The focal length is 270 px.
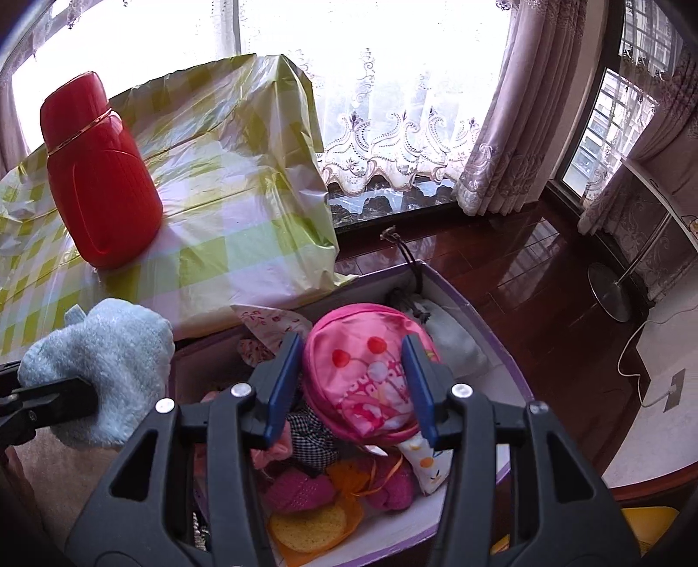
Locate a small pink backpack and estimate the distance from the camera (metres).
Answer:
[367, 374], 0.108 metres

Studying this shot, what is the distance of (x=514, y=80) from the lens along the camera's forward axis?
0.649 m

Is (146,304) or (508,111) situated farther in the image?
(508,111)

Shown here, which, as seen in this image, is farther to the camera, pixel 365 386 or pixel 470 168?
pixel 470 168

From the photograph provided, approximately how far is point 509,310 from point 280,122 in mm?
1103

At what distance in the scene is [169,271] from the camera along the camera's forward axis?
0.785 ft

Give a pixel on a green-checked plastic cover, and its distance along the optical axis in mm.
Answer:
(227, 209), 304 mm

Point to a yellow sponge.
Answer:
(310, 527)

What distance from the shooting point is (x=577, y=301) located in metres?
1.042

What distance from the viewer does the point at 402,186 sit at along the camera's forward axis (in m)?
1.130

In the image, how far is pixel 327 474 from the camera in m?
0.219

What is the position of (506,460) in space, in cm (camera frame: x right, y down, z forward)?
(15.0, 18.6, 18.1)

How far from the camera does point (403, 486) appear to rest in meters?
0.203

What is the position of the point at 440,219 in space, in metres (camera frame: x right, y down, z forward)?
(0.450, -0.265, 1.320)

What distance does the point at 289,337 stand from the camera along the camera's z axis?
11.5cm

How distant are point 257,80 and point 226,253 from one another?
0.300m

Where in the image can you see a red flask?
(100,174)

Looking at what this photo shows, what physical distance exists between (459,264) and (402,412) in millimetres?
1143

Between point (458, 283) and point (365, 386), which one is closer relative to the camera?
point (365, 386)

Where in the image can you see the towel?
[100,362]

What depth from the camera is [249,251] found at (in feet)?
0.861

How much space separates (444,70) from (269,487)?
115.1 cm
